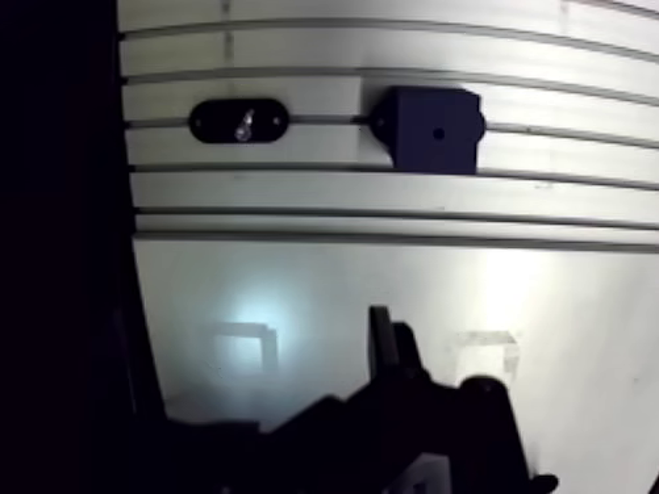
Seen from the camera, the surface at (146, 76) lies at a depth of 49.8 centimetres.
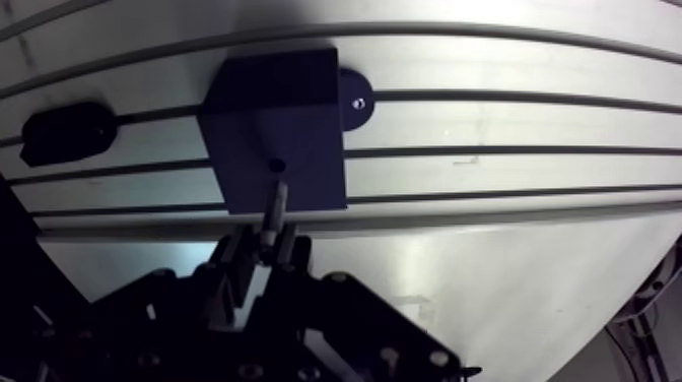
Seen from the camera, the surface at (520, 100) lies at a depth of 26.0 centimetres.
